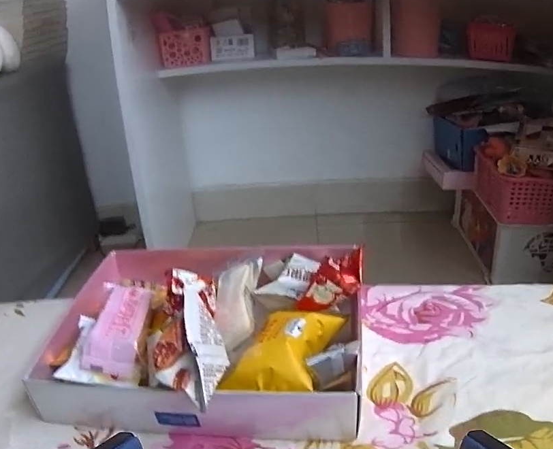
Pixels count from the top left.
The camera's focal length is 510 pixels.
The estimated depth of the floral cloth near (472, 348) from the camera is 16 inches.
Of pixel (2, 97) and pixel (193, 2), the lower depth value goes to pixel (2, 97).
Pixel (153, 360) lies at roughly 12 inches from the camera.
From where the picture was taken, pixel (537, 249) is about 39 inches away.
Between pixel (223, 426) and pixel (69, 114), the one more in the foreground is pixel (223, 426).
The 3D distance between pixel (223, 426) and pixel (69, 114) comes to 40 inches.
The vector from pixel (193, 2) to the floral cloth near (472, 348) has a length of 38 inches.
